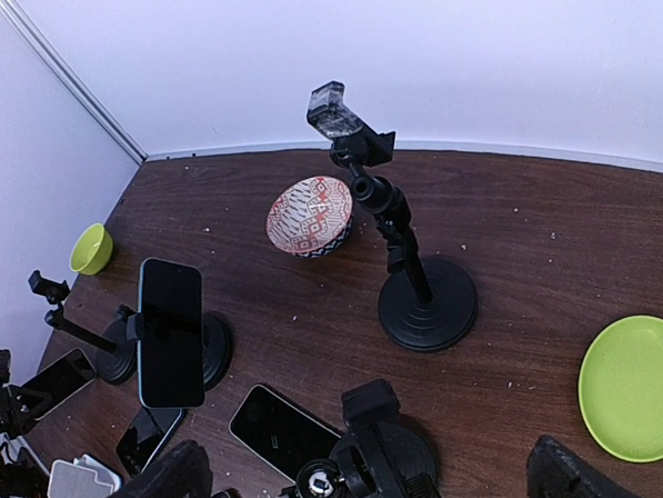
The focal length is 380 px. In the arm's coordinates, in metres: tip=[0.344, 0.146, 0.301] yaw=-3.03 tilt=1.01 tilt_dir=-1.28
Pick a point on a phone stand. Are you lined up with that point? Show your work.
Phone stand: pixel (379, 475)
Where the gripper would land if lowered vertically: (418, 470)
Error right in the image ≈ -0.014 m
Error up in the image ≈ -0.001 m
Image right, in the arm's axes = (cos(yaw), sin(yaw)) = (cos(-3.03), sin(-3.03)) = (-0.994, -0.111)
Image up, in the arm's axes = (-sin(yaw), cos(yaw)) = (0.111, -0.994)
Move = error right * image right + error up * image up = -0.014 * (-0.994, -0.111) + (-0.001) * (0.111, -0.994) = (0.014, 0.003) m
Target = tip + move = (0.344, 0.146) + (0.014, 0.003) = (0.358, 0.149) m
Distance to move = sqrt(0.014^2 + 0.003^2) = 0.014 m
Lined up (within 0.02 m)? 0.014 < 0.02, so yes
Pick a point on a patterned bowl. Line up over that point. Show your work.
Patterned bowl: pixel (309, 219)
Where the gripper would land if lowered vertically: (418, 470)
Error right in the image ≈ -0.152 m
Error up in the image ≈ 0.329 m
Image right, in the arm's axes = (cos(yaw), sin(yaw)) = (cos(-3.03), sin(-3.03)) = (-0.994, -0.111)
Image up, in the arm's axes = (-sin(yaw), cos(yaw)) = (0.111, -0.994)
Move = error right * image right + error up * image up = -0.152 * (-0.994, -0.111) + 0.329 * (0.111, -0.994) = (0.188, -0.310) m
Target = tip + move = (0.344, 0.146) + (0.188, -0.310) = (0.532, -0.164) m
Distance to move = sqrt(0.188^2 + (-0.310)^2) = 0.363 m
Lined up already (within 0.02 m)? 0.363 >= 0.02, so no
